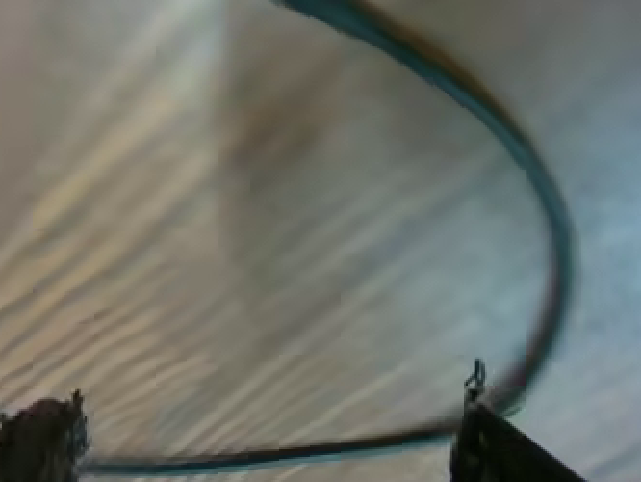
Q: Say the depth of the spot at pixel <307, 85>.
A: 5.5 in
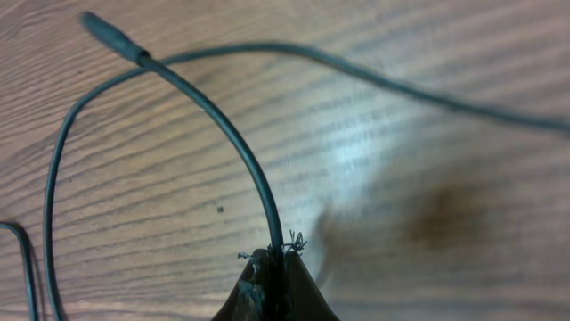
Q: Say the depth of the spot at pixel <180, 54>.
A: 6.6 in
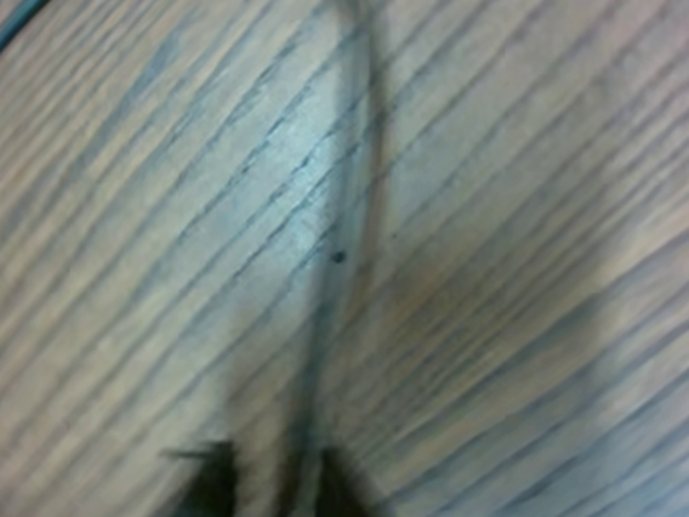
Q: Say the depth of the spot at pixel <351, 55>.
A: 5.7 in
